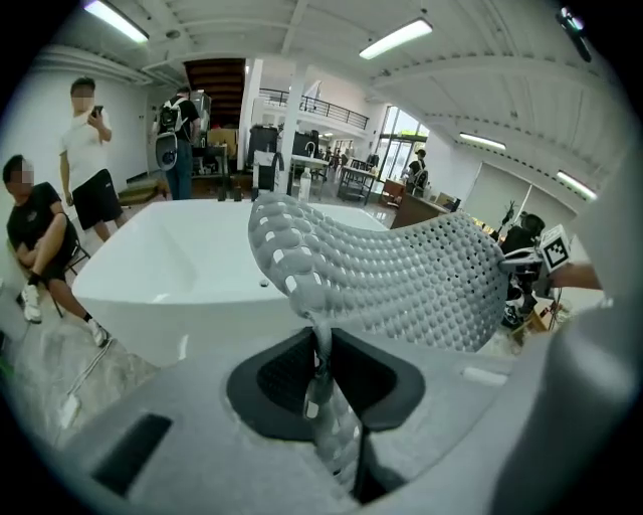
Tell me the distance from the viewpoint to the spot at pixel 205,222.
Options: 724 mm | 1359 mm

724 mm

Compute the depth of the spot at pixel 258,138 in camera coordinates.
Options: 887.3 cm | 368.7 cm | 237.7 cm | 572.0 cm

237.7 cm

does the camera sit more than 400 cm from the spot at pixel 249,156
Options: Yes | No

No

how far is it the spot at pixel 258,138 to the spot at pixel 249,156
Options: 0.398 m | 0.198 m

0.398 m

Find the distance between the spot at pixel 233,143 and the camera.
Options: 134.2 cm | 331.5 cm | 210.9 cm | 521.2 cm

210.9 cm

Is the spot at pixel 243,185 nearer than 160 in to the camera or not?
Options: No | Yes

Yes

